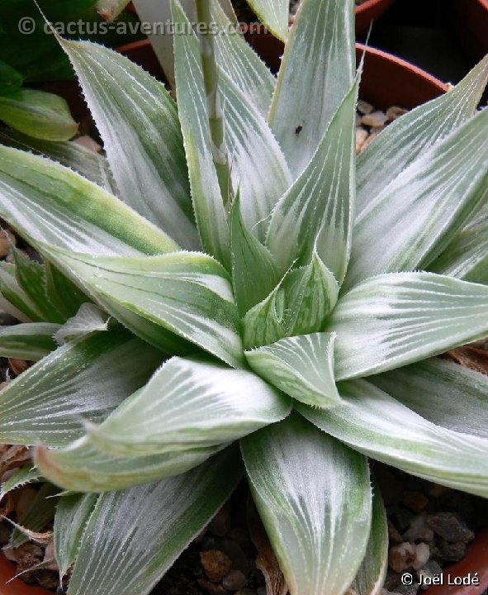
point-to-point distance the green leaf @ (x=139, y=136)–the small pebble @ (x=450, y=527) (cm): 7.9
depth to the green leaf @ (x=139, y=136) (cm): 15.4
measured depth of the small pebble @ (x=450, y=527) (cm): 15.5
